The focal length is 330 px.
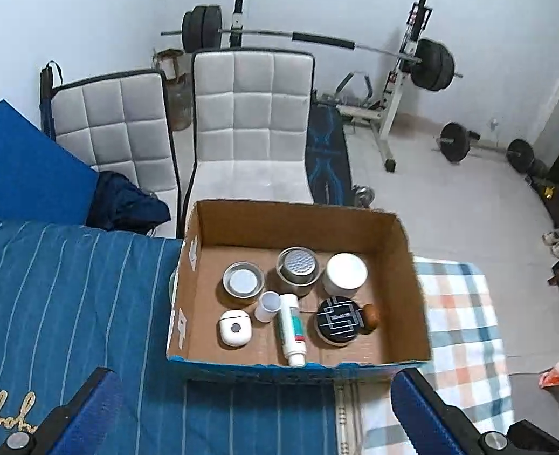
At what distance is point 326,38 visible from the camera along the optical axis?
158.2 centimetres

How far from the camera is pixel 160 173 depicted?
41.55 inches

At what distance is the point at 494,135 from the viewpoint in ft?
7.67

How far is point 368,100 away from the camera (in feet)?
7.08

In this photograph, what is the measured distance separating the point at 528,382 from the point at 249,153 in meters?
1.28

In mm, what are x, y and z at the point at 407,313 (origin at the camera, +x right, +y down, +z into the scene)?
(198, 125, 467)

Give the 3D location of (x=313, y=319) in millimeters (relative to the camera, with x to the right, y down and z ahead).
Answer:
(57, 149, 521)

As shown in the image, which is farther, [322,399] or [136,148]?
[136,148]

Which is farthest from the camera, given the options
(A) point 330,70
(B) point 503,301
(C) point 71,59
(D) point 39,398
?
(A) point 330,70

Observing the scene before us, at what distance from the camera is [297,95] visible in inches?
42.14

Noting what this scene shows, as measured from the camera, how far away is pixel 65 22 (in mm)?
796

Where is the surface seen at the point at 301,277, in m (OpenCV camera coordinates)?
(0.035, 0.078, 0.511)

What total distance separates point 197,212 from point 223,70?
0.68 meters

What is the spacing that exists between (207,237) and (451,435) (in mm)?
533

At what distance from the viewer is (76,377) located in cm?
40.3

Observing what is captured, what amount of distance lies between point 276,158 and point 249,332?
872mm

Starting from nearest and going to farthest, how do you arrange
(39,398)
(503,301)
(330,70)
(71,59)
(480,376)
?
(39,398)
(480,376)
(71,59)
(503,301)
(330,70)

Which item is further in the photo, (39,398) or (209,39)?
(209,39)

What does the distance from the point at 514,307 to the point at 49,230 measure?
203.7 centimetres

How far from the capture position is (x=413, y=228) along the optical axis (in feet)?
5.61

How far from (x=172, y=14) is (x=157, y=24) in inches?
4.45

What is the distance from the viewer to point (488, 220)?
1.89 m

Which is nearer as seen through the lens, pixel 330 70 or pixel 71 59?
pixel 71 59
